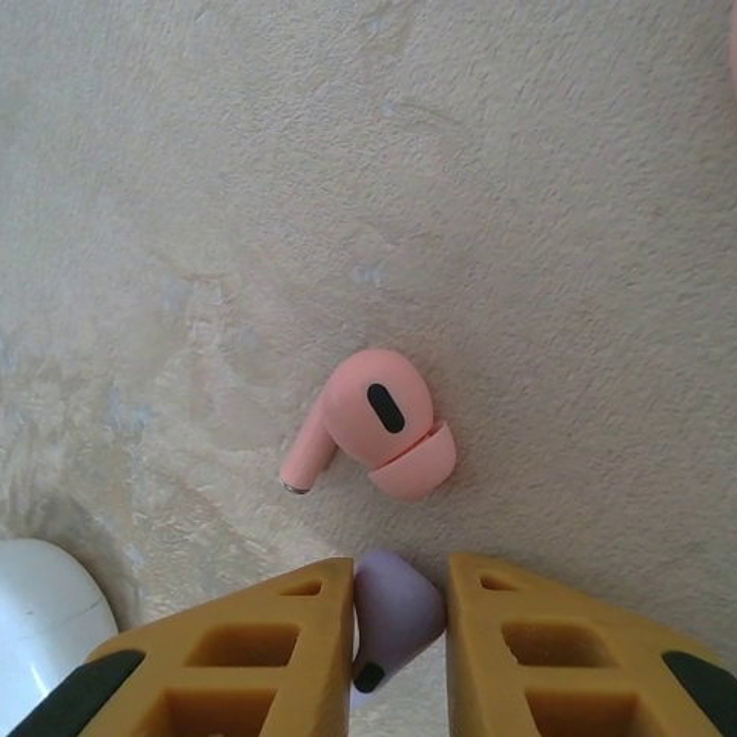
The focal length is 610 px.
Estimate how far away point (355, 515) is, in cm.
10.2
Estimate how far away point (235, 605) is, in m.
0.07
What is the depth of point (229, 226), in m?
0.10
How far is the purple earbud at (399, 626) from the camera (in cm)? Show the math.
Physical size ~ 1.6 cm
Endpoints: (399, 558), (399, 670)
Size in pixels = 670 - 558 = 112 px
Depth = focal length * physical size / size in pixels = 610 * 1.6 / 112 = 8.7 cm
